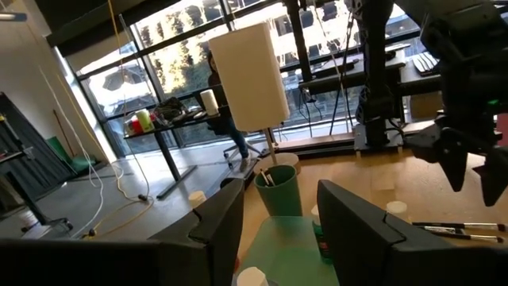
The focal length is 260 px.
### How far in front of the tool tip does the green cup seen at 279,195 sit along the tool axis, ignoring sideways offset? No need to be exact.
roughly 13 inches

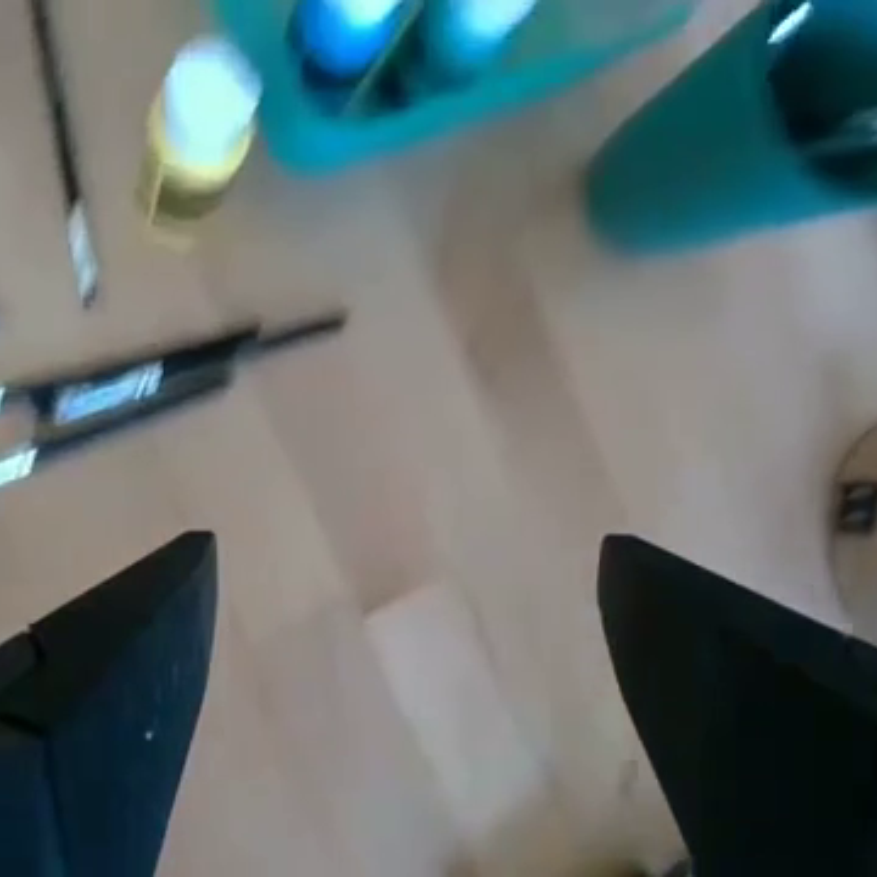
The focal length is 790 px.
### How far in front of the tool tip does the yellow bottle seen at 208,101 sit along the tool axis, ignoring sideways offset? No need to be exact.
roughly 6 inches

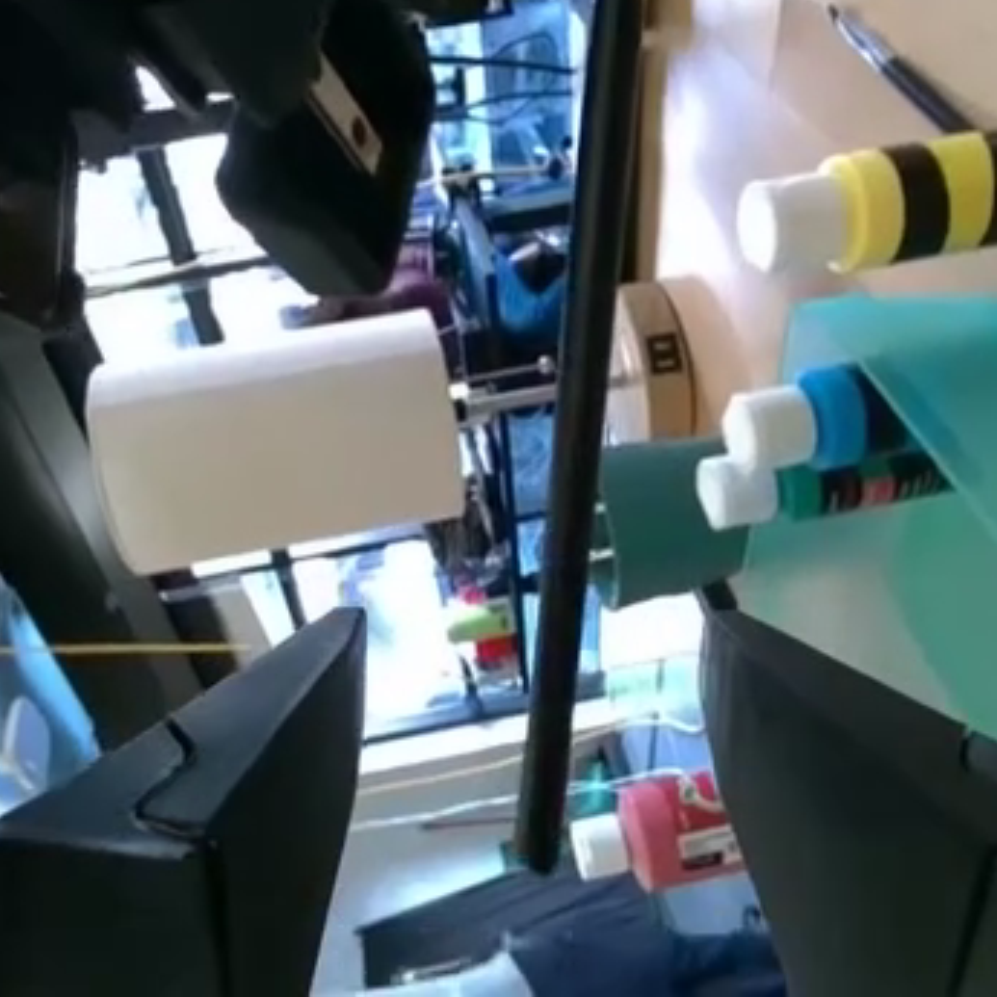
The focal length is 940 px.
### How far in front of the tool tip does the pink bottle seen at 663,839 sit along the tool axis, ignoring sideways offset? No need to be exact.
roughly 10 inches

